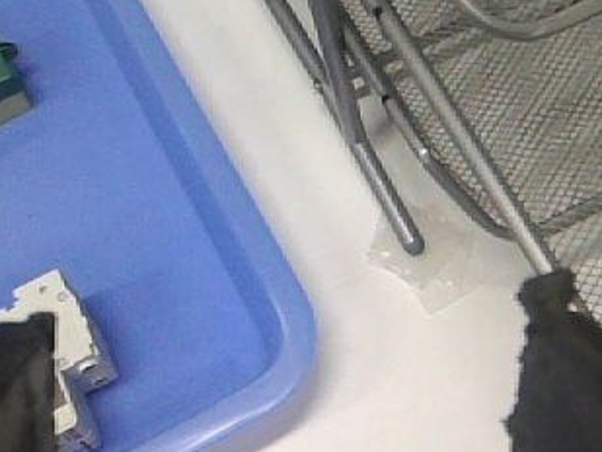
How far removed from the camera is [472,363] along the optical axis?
406 mm

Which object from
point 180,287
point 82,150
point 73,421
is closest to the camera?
point 73,421

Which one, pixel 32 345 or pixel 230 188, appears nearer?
pixel 32 345

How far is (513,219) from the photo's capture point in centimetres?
28.8

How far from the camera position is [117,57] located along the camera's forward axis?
1.585 feet

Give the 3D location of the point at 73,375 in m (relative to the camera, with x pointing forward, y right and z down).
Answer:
(0.388, -0.092, 0.060)

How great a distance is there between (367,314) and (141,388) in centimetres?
10.2

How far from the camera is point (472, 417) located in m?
0.397

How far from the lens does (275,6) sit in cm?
46.5

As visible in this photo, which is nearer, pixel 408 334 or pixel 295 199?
pixel 408 334

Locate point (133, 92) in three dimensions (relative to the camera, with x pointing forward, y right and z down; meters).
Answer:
(0.476, -0.085, -0.067)

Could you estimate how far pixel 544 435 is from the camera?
4.23 inches

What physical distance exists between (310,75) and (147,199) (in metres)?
0.098

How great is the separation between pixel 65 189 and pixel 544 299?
1.209ft

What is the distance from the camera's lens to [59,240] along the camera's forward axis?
17.52 inches

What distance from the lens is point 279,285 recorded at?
39.5 centimetres

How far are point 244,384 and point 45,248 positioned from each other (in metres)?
0.116

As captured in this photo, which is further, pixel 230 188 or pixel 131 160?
pixel 131 160

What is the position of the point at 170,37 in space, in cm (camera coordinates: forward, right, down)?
(49.5, -6.9, -9.9)

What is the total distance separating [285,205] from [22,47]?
0.560ft

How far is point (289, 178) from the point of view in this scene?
452mm

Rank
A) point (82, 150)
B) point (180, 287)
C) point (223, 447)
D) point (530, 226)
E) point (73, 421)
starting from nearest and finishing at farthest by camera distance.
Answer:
point (530, 226), point (73, 421), point (223, 447), point (180, 287), point (82, 150)

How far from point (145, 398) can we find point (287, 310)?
7.4 cm
